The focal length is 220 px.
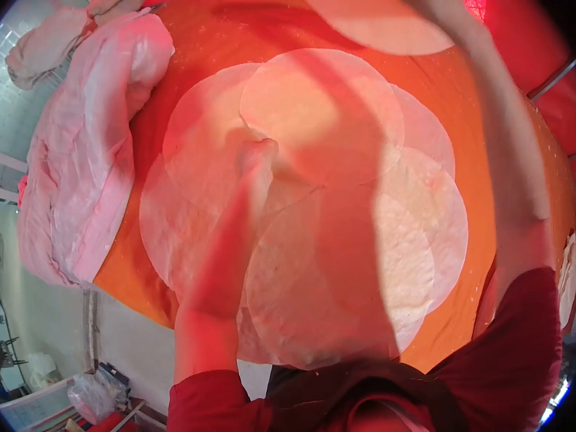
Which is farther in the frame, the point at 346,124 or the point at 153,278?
the point at 346,124

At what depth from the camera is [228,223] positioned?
10.11 inches

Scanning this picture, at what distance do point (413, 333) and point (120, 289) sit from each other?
639 mm

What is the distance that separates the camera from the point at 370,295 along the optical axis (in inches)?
14.99

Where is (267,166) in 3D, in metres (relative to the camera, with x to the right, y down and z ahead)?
(-0.029, -0.070, 0.309)

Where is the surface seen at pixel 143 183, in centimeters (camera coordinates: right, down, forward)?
(-31.1, -7.1, 40.1)

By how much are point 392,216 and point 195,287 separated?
0.36 meters

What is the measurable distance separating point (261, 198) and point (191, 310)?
17.0 cm

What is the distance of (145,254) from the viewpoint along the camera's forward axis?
1.248 ft

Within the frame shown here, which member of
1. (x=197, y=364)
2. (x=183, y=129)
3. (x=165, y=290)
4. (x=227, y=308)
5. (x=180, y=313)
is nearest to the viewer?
(x=197, y=364)

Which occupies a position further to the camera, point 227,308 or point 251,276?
point 251,276

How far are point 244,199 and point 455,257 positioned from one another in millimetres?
466

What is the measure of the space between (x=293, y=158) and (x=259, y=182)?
0.14 m

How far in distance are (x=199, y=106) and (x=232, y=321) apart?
44.6 centimetres

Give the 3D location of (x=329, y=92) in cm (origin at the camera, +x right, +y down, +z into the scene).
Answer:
(9.7, -27.6, 43.7)

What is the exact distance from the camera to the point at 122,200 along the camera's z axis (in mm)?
379

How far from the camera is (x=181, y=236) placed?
39.1 cm

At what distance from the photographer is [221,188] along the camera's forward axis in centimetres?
40.5

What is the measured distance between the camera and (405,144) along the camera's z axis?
421mm

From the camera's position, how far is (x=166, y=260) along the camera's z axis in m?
0.38

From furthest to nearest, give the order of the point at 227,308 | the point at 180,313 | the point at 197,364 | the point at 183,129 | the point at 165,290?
the point at 183,129 > the point at 165,290 > the point at 227,308 > the point at 180,313 > the point at 197,364

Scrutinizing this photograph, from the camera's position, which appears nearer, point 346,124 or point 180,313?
point 180,313

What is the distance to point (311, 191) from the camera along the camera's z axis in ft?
1.33
